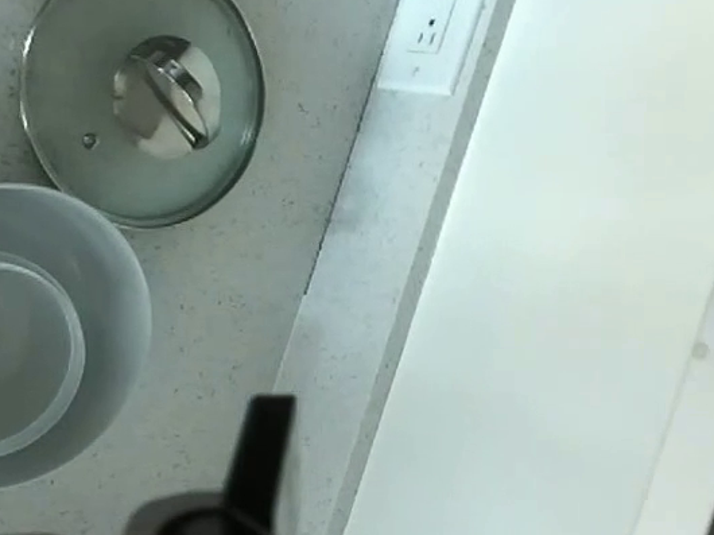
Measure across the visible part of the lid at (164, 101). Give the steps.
Actual size ≈ 16.8 cm
Edges: (35, 22), (250, 154)
Size in pixels = √((250 − 35)² + (154 − 22)²) = 252 px
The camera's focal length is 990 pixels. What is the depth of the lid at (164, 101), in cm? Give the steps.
Depth = focal length × actual size / size in pixels = 990 × 16.8 / 252 = 66.0 cm
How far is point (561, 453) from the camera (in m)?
0.608
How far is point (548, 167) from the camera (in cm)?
66.4
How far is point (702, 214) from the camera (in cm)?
57.3
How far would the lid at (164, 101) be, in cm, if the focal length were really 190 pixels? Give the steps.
Depth = focal length × actual size / size in pixels = 190 × 16.8 / 252 = 12.7 cm
